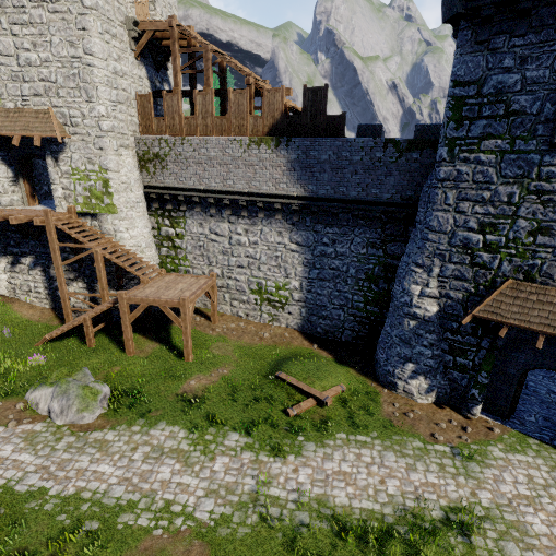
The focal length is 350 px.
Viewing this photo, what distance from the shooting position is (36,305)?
21.5 meters

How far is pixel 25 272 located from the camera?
70.4 feet

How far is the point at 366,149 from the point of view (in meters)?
15.6

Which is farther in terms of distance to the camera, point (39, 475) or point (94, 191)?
point (94, 191)

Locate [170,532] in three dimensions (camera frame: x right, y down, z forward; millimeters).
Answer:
(-2850, 6787, 8906)

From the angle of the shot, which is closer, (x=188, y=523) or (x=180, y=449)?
(x=188, y=523)

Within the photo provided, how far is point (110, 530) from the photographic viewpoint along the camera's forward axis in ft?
29.4

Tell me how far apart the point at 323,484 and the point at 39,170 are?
25.7m

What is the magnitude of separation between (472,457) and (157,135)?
2090cm

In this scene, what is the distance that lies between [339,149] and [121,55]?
12.4m

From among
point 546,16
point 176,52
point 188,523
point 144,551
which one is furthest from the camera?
point 176,52

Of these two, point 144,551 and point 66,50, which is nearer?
point 144,551

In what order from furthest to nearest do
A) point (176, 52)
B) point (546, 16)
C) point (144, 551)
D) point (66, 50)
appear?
1. point (176, 52)
2. point (66, 50)
3. point (546, 16)
4. point (144, 551)

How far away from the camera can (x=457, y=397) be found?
555 inches

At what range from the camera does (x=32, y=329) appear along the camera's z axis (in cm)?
1966

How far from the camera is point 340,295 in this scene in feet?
60.0

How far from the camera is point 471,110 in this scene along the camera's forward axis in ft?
39.4

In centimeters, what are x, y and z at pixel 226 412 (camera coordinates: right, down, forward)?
(-203, 537, 1360)

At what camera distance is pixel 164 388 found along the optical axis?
589 inches

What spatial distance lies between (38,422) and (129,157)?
44.6ft

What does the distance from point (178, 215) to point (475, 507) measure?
19.5m

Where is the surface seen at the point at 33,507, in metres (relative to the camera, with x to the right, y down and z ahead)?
(-6.87, 6.46, 9.59)

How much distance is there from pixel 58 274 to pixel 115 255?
131 inches
